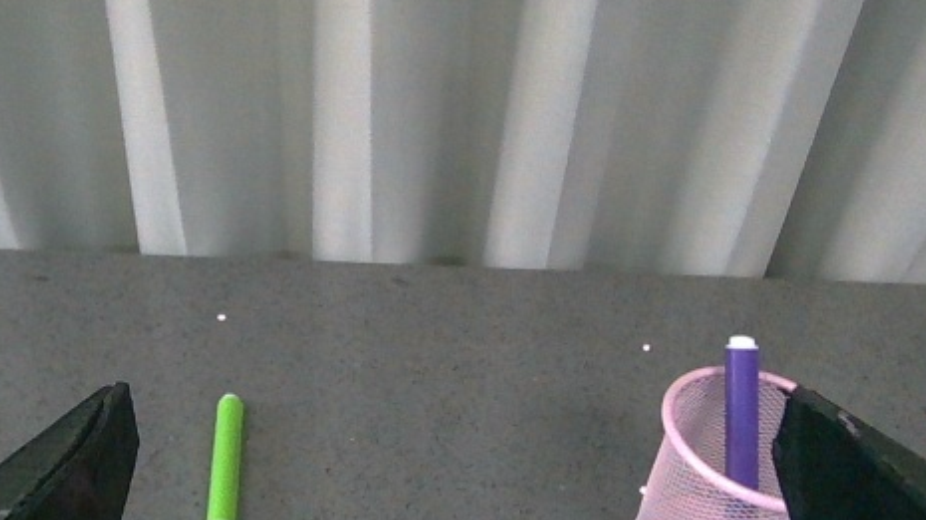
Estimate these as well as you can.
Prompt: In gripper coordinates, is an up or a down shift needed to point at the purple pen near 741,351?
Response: In the gripper's own frame, pointing straight at the purple pen near 741,351 requires the gripper to move down.

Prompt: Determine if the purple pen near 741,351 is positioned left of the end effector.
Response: no

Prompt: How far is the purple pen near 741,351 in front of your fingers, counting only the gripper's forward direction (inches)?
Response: The approach-axis offset between the TCP and the purple pen near 741,351 is 9.0 inches.

